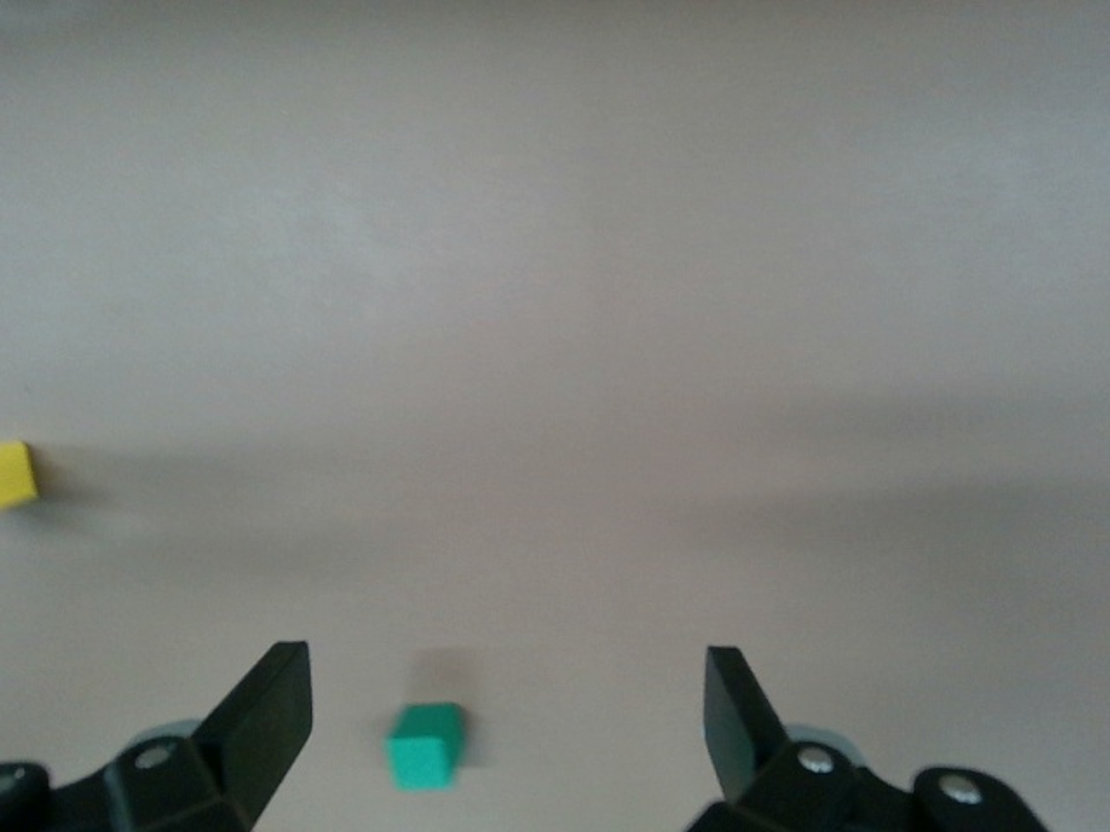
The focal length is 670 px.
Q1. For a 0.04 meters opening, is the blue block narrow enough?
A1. no

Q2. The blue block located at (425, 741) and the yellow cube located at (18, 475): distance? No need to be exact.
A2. 0.42 meters

